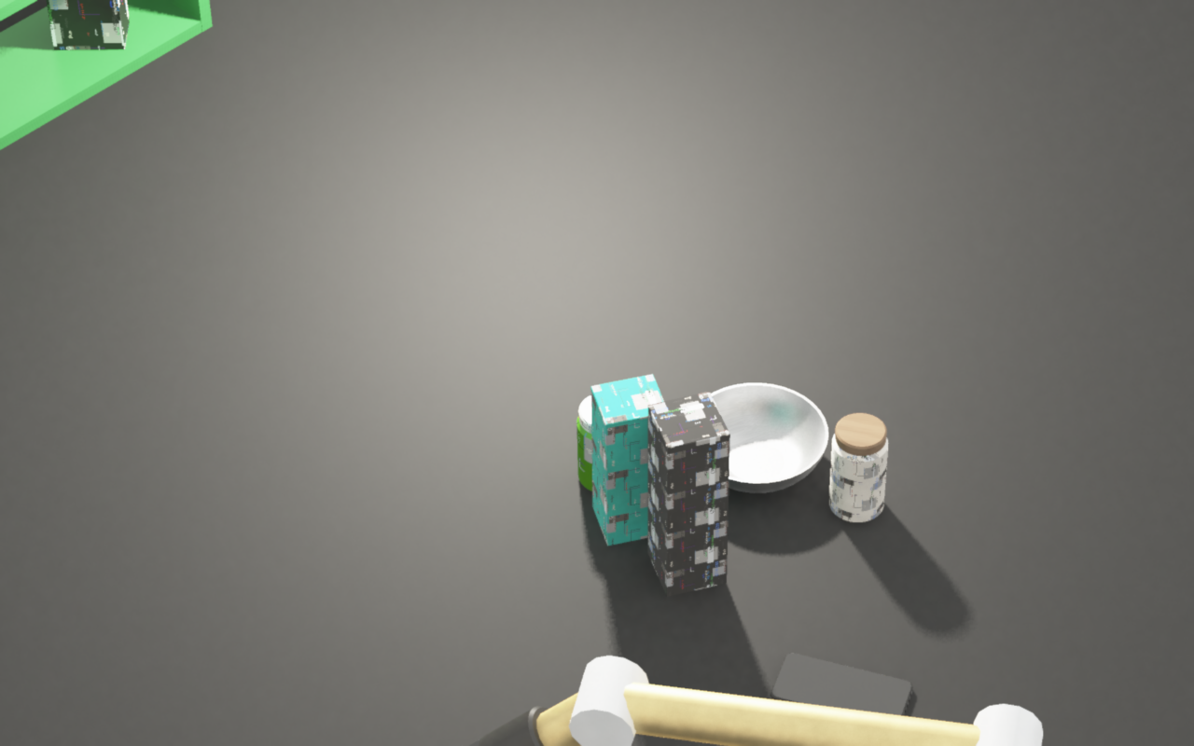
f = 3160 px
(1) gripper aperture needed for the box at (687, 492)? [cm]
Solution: 9 centimetres
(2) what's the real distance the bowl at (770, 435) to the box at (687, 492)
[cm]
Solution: 30 centimetres
